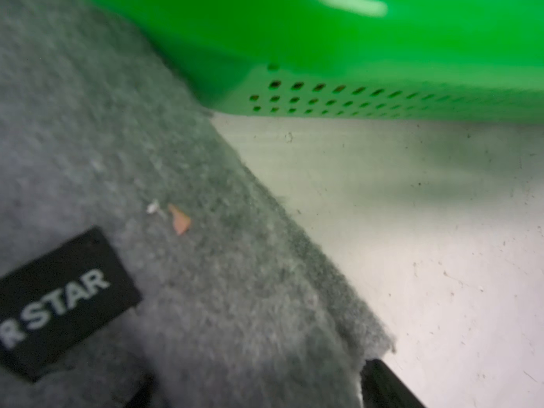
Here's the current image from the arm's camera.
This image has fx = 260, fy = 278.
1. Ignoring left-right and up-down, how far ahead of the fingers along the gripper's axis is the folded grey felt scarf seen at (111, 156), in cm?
1.1
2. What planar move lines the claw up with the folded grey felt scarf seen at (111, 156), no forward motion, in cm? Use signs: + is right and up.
(-4.7, +7.1)
